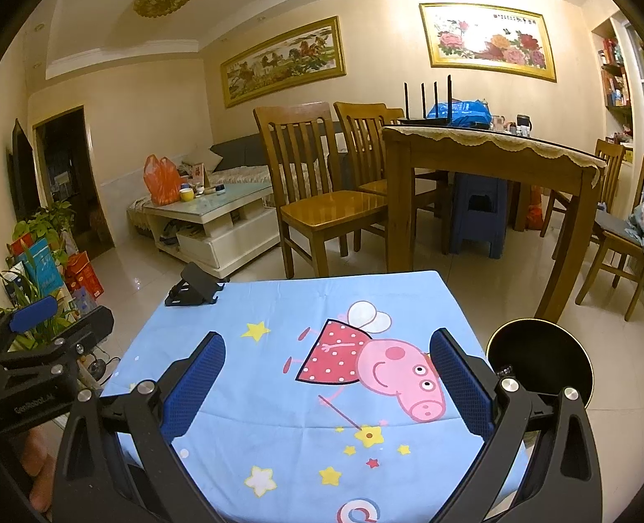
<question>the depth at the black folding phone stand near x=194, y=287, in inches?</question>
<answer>approximately 19.5 inches</answer>
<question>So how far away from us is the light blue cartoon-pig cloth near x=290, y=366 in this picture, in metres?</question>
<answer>approximately 0.347 metres</answer>
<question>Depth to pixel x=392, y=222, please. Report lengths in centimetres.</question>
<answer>approximately 93.9 centimetres</answer>
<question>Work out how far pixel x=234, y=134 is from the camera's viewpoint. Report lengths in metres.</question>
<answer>approximately 3.066 metres</answer>
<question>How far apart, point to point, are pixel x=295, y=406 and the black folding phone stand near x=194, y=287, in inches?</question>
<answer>approximately 13.5 inches</answer>
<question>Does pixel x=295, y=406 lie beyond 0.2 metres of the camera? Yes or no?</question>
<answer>yes</answer>
